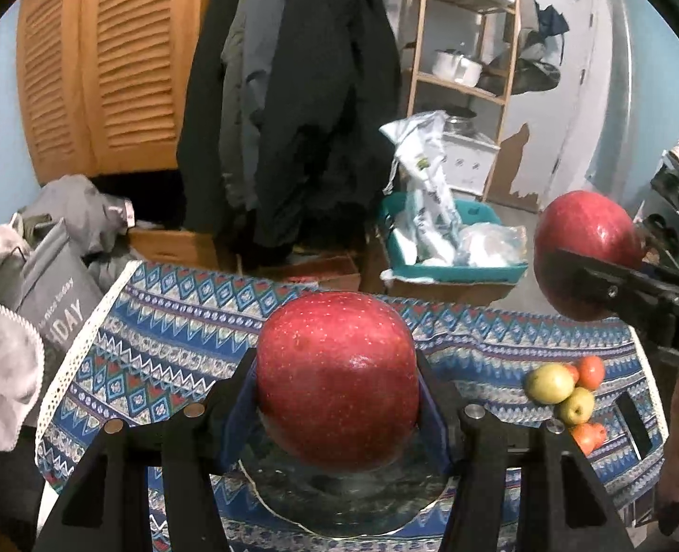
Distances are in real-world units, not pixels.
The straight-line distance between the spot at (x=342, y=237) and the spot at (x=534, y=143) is 1520mm.
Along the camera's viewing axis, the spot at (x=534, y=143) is 1364mm out.
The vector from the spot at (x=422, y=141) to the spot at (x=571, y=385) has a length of 541mm.
